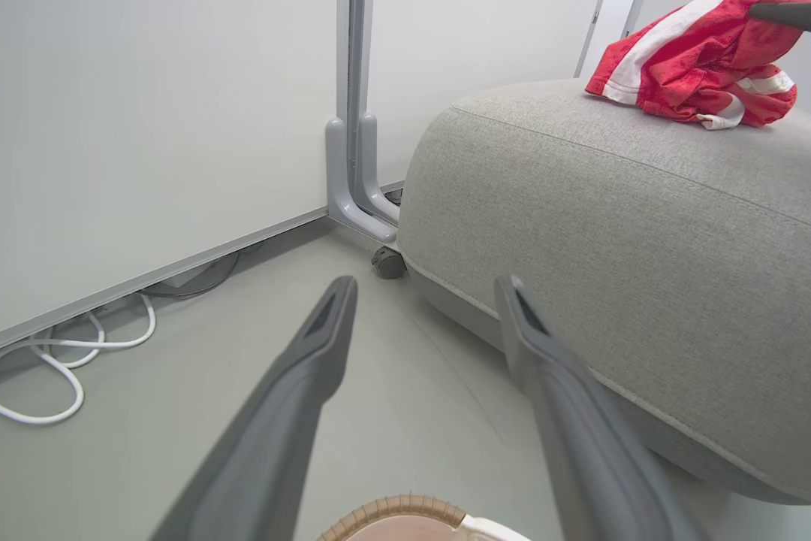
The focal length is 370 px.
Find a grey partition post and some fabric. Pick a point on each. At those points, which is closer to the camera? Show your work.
Grey partition post: pixel (345, 211), depth ≈ 70.0 cm
Fabric: pixel (688, 70), depth ≈ 34.5 cm
Comparison: 34.5 < 70.0
Closer: fabric
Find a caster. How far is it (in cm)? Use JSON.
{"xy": [388, 260], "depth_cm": 65.8}
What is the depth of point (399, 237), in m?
0.54
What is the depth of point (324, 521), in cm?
35.2
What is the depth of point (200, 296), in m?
0.57
